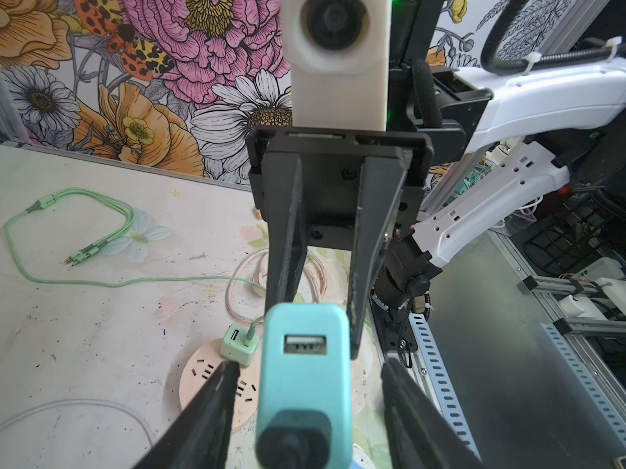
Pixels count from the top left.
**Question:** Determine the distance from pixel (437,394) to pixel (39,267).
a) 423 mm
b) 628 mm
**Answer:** b

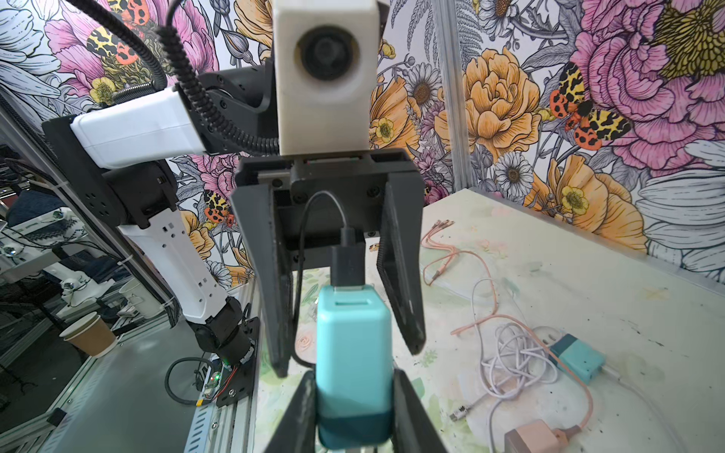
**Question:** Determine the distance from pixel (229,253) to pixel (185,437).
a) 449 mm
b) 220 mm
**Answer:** a

